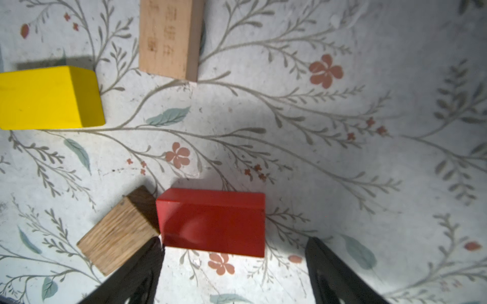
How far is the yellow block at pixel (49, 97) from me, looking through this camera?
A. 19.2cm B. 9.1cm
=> B
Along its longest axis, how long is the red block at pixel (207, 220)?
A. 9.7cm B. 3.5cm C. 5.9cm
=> C
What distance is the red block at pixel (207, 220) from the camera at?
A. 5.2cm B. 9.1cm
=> B
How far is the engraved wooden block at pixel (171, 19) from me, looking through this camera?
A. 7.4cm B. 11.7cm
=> A
